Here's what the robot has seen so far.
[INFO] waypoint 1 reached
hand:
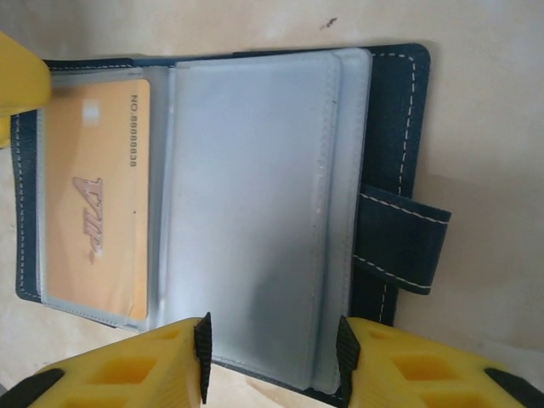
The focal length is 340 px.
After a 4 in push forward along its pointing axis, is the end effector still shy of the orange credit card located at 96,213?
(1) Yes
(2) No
(2)
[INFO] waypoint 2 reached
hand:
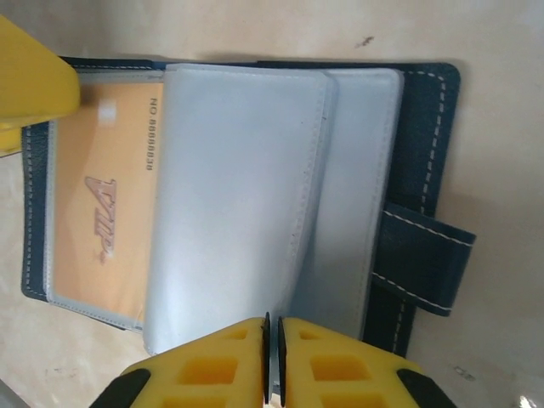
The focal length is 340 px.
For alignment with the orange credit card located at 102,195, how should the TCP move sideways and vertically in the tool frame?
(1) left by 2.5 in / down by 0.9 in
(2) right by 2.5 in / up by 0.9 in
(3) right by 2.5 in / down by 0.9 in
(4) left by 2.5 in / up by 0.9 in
(4)
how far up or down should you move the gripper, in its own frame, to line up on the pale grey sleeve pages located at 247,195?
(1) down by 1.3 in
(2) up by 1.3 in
(2)
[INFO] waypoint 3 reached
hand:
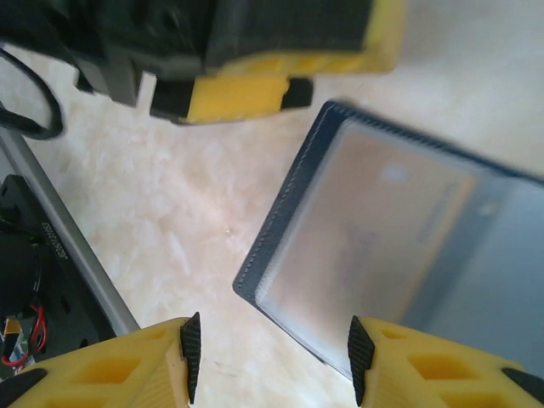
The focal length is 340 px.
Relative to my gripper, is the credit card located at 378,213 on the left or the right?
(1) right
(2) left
(1)
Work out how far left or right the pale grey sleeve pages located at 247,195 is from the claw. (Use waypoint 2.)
Left by 0.3 in.
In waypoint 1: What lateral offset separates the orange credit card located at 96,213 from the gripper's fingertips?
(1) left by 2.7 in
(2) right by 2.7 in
(1)
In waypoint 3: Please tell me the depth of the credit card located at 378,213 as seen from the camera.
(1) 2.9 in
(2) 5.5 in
(2)
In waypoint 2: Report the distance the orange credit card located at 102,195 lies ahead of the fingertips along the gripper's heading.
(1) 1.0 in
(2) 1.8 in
(2)
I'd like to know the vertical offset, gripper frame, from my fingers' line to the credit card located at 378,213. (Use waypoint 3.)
Up by 0.4 in.
